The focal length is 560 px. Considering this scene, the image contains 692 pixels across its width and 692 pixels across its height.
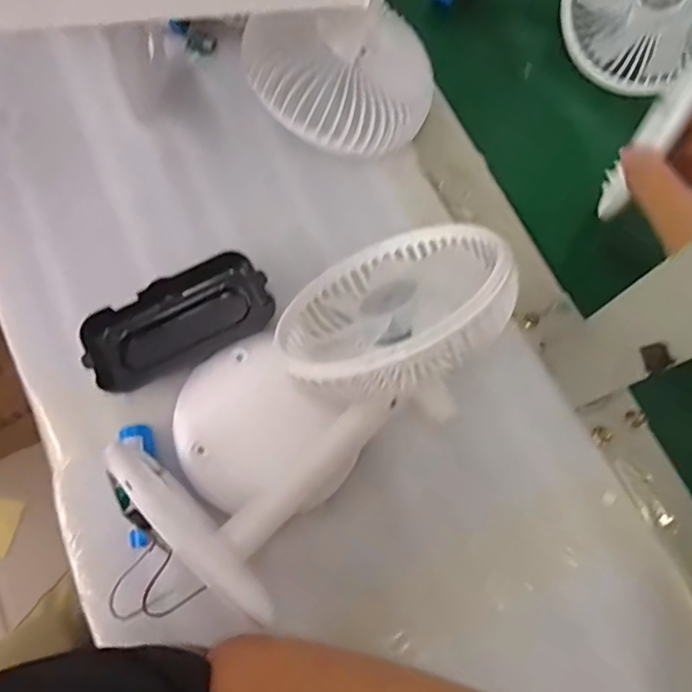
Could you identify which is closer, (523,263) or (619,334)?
(619,334)

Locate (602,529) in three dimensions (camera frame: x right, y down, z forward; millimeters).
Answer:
(147, 105, 322)

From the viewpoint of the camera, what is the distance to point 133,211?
1.256 feet

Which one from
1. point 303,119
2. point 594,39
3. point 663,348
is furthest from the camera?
point 594,39

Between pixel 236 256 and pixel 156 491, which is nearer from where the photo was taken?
pixel 156 491

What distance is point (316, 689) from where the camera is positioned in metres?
0.185

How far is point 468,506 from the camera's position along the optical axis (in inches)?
13.12

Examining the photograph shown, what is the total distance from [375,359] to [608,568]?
18.8 cm

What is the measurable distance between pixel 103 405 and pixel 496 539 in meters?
0.251

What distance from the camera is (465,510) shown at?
33.2 centimetres

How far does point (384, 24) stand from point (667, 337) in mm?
273

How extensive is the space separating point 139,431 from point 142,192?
16.6 cm

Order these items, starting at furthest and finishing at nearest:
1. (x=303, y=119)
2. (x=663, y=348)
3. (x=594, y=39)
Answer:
(x=594, y=39) → (x=303, y=119) → (x=663, y=348)

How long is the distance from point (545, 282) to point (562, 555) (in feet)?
0.562

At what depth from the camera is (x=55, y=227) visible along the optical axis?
0.378 metres

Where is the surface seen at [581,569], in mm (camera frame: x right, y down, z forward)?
(130, 124, 311)

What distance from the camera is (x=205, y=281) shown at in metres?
0.348

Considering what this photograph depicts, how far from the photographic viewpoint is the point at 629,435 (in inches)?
13.84

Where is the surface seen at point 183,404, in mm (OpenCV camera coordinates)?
(-97, 35, 334)

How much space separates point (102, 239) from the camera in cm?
38.0

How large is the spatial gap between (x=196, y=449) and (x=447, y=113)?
28.6 centimetres

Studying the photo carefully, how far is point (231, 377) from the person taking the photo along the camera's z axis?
329mm

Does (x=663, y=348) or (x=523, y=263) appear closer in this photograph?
(x=663, y=348)
